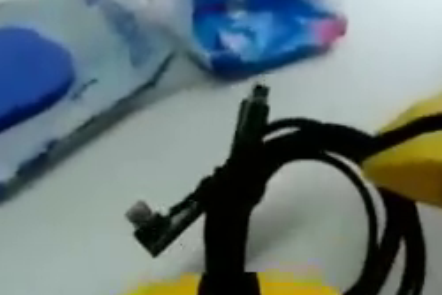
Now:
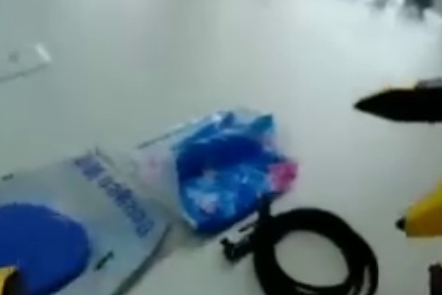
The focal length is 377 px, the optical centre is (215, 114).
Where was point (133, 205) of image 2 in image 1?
[134, 30]
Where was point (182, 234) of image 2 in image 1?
[189, 68]
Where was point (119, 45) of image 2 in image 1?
out of view
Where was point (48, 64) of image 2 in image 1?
out of view
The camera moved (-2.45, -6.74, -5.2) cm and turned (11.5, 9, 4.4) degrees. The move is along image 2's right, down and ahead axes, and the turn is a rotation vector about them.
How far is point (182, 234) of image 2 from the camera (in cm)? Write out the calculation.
Match in image 1: (189, 68)
Lens distortion: small
With the camera's turn undone = (189, 68) rotated by (-11.5, -9, -4.4) degrees = (128, 148)
Parallax in y = 148 - 234 = -86 px
Pixels from centre = 148 - 114 = 34 px
Depth = (focal length * move down - pixels from centre * move ahead) / parallax = (377 * (-6.74) - 34 * (-5.2)) / (-86) = (-2540.98 - (-176.8)) / (-86) = -2364.18 / (-86) = 27.5 cm
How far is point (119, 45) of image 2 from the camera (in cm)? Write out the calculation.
Match in image 1: out of view, so can't triangulate
Depth by eye ~ 47.6 cm
